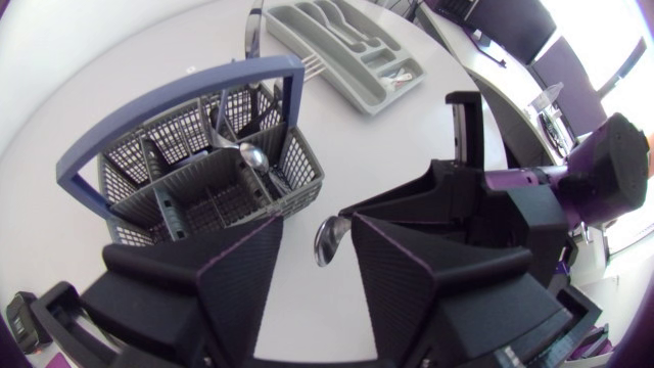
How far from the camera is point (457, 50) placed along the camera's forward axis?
2.558 ft

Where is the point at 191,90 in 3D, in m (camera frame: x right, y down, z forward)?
(-0.076, -0.046, 0.119)

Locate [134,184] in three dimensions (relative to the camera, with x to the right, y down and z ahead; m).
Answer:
(-0.261, 0.025, 0.255)

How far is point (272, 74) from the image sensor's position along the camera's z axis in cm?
15.3

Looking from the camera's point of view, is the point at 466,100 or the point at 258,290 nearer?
the point at 258,290

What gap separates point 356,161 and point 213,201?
0.779 ft

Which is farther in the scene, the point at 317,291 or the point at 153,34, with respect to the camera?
the point at 153,34

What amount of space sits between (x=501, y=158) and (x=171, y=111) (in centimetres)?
78.6

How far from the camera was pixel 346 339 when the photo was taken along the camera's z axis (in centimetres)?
26.4

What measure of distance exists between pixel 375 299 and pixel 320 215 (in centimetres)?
26.2

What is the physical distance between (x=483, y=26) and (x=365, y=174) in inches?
44.63

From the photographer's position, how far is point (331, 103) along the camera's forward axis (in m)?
0.431

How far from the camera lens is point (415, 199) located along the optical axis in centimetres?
12.9

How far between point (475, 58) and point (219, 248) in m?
1.224

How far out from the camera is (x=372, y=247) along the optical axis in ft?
0.265

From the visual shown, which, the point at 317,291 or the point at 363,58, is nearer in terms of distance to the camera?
the point at 317,291

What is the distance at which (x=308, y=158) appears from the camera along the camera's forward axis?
244 millimetres

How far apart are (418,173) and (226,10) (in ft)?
2.073

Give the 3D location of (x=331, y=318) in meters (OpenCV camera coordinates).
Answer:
(0.020, 0.212, 0.274)

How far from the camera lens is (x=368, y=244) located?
0.086 meters

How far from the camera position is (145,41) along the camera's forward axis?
1.280 ft

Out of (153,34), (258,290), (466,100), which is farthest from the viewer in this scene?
(153,34)

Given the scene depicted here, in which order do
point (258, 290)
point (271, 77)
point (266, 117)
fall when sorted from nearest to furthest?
point (258, 290) < point (271, 77) < point (266, 117)
